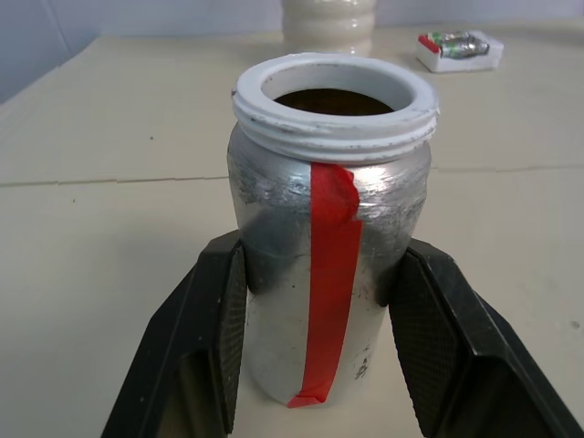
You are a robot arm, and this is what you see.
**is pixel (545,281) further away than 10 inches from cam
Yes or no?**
no

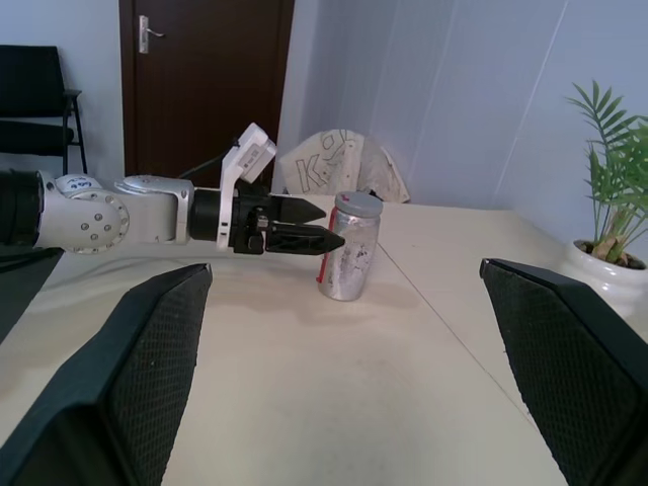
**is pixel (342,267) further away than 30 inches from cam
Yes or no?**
no

